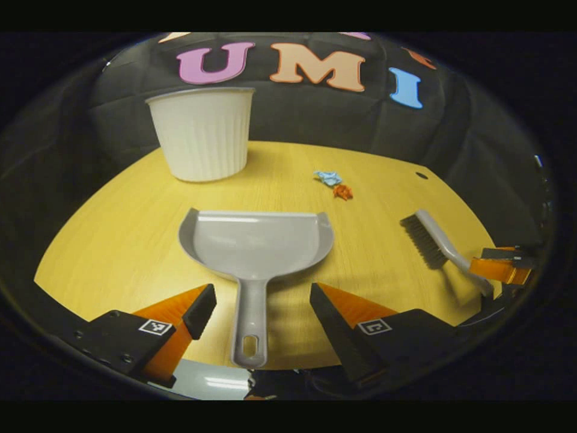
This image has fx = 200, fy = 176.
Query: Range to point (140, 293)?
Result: ~6.1 inches.
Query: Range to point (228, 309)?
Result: ~6.6 inches.
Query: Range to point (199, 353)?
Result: ~4.8 inches.
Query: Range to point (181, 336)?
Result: ~2.9 inches.
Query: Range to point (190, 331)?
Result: ~3.4 inches.
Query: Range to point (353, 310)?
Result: ~3.9 inches.
